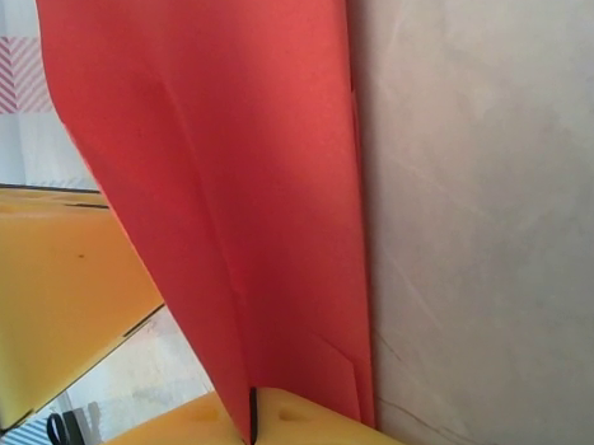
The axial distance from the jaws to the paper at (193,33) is 20 millimeters.
